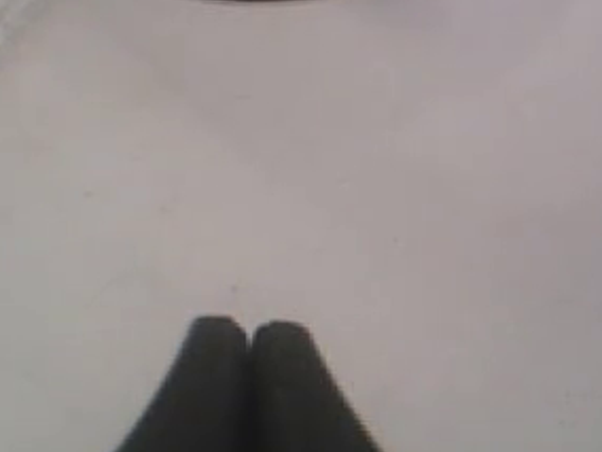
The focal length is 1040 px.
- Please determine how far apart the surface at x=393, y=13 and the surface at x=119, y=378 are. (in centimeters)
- about 14.6 cm
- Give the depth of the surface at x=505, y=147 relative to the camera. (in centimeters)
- about 34.2 cm
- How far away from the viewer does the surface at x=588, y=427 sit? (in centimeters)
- about 33.8 cm
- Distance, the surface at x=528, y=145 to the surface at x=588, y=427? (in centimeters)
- about 8.9 cm
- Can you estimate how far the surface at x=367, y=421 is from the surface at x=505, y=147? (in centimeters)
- about 9.7 cm
